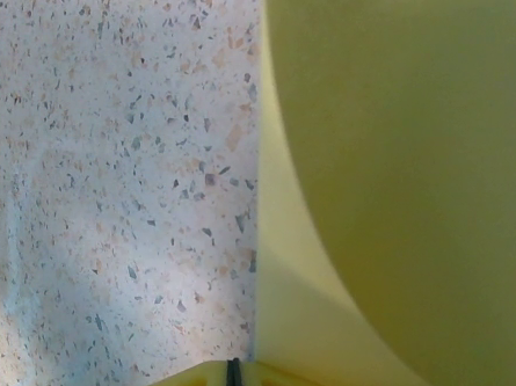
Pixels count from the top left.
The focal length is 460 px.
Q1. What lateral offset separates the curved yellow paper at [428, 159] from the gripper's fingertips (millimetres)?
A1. right by 27

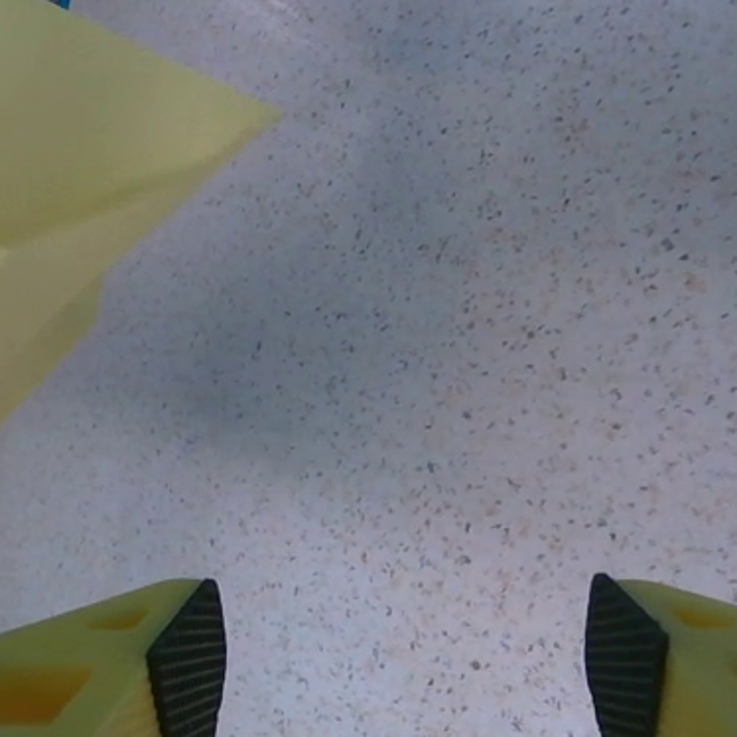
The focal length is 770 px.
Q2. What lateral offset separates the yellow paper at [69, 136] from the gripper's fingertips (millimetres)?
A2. left by 98

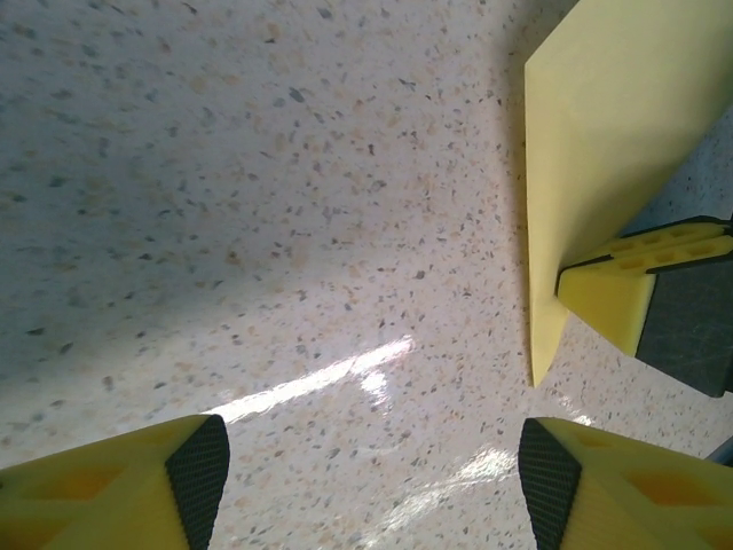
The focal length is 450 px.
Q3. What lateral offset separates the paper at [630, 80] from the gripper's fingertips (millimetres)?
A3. right by 103

